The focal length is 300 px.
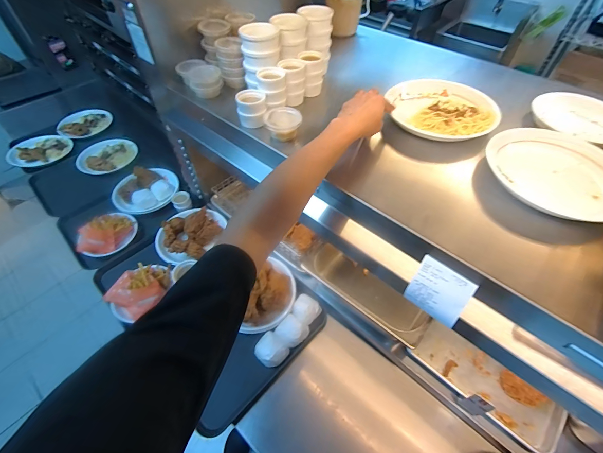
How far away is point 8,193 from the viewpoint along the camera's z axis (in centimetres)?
206.2

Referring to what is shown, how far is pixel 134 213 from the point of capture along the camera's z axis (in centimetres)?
98.9

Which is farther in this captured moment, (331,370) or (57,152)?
(57,152)

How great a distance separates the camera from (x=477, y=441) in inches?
27.63

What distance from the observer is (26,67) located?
157.9 cm

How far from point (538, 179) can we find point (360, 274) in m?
0.46

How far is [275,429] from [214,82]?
31.39 inches

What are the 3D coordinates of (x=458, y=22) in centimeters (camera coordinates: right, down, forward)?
(106.6, -137.9, 205.1)

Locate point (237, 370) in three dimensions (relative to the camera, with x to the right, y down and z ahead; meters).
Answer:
(-0.149, 0.336, 0.709)

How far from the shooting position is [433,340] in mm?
745

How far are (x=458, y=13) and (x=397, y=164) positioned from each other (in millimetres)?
2135

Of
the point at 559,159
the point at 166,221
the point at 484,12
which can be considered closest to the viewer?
the point at 559,159

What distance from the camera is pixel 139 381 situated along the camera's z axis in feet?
0.73

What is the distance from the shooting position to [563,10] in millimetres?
1640

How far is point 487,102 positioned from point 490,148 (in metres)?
0.16

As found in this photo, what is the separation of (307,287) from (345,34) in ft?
2.54

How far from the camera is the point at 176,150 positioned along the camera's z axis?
35.71 inches

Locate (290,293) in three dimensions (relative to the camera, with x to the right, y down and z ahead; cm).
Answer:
(-2.8, 17.9, 81.4)

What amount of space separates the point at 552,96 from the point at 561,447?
72.9cm

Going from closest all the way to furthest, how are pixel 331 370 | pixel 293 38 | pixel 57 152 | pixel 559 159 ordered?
pixel 559 159 < pixel 293 38 < pixel 331 370 < pixel 57 152

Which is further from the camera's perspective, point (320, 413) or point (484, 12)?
point (484, 12)

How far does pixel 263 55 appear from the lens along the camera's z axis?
2.101ft
